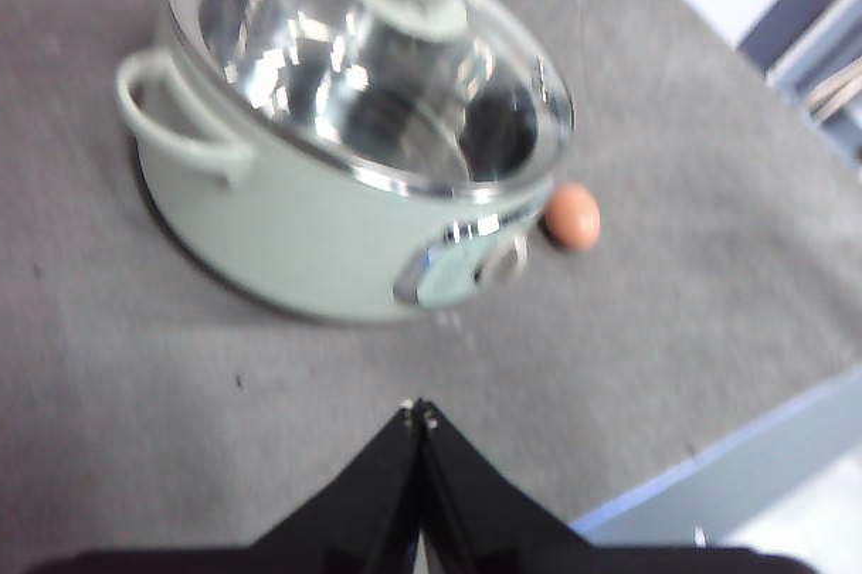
- hand lateral shift for the egg: right: 5 inches
- fingertips to the egg along approach axis: 16 inches
